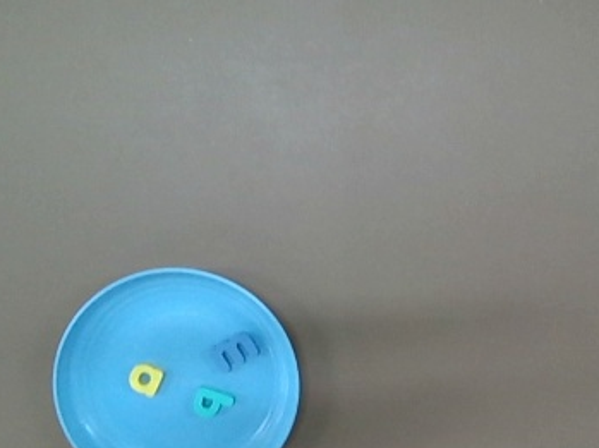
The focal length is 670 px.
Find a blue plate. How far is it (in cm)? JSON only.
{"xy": [187, 433], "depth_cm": 57.2}
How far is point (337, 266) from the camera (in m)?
0.566
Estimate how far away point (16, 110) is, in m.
0.521
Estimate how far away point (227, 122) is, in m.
0.538
